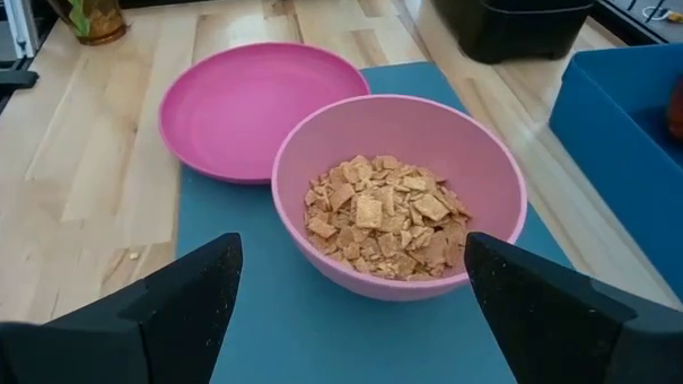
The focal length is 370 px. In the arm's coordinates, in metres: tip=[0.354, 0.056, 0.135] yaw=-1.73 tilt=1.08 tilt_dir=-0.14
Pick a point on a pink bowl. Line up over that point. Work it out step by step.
Pink bowl: at (400, 190)
Spot straight below the gripper: (347, 375)
Gap right in the picture ≈ 0.041 m
Gap up in the picture ≈ 0.107 m
Picture right, in the arm's axes = (cos(yaw), sin(yaw)) = (cos(-1.73), sin(-1.73)) = (-0.159, -0.987)
Picture up, in the arm's axes = (-sin(yaw), cos(yaw)) = (0.987, -0.159)
Move = gap right × picture right + gap up × picture up = 0.041 × (-0.159, -0.987) + 0.107 × (0.987, -0.159) = (0.099, -0.057) m
New position = tip + move = (0.354, 0.056) + (0.099, -0.057) = (0.453, -0.001) m
Length of the move = √(0.099² + (-0.057)²) = 0.114 m
Lined up to begin with (within 0.02 m)? 0.114 ≥ 0.02, so no
